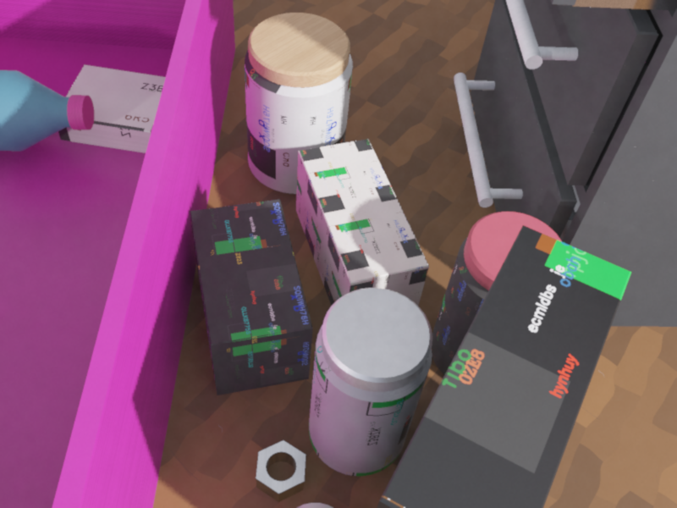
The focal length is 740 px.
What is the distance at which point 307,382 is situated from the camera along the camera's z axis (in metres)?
0.558

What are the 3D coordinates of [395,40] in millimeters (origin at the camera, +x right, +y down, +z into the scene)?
(64, -239, 825)

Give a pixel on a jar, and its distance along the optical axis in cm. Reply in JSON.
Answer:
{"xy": [367, 379], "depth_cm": 40.8}

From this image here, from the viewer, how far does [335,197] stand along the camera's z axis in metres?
0.574

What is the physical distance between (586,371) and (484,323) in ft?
0.163

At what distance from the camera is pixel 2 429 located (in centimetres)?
51.5

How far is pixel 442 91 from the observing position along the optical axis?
77.7 cm

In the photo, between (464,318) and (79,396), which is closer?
(464,318)

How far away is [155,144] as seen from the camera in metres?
0.462

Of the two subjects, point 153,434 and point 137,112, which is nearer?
point 153,434

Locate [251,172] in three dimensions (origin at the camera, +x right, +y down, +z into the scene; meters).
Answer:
(-0.081, -0.076, 0.686)

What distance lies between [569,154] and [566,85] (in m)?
0.049

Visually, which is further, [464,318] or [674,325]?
[674,325]

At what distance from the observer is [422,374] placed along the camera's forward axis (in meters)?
0.432

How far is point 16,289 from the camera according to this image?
0.586 metres

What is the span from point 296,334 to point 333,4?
1.626 feet

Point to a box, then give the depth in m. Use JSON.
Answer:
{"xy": [117, 107], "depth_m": 0.681}

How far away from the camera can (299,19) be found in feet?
1.990

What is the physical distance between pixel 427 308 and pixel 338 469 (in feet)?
0.527
